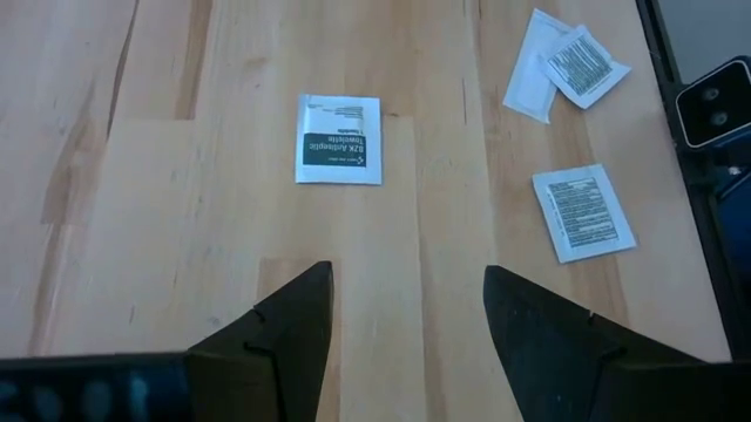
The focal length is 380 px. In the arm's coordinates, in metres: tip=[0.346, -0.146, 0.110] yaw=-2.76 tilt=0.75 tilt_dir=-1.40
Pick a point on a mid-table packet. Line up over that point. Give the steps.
Mid-table packet: at (338, 141)
Going straight down, the gripper lands at: (364, 319)
Offset right in the picture ≈ -0.019 m
Offset up in the picture ≈ 0.101 m
Picture right, in the arm's axes = (cos(yaw), sin(yaw)) = (cos(-2.76), sin(-2.76)) = (-0.928, -0.372)
Picture up, in the arm's axes = (-sin(yaw), cos(yaw)) = (0.372, -0.928)
Move = offset right × picture right + offset up × picture up = -0.019 × (-0.928, -0.372) + 0.101 × (0.372, -0.928) = (0.055, -0.087) m
Goal = tip + move = (0.346, -0.146) + (0.055, -0.087) = (0.401, -0.233) m
Length of the move = √(0.055² + (-0.087)²) = 0.103 m
Already lined up (within 0.02 m)? 0.103 ≥ 0.02, so no
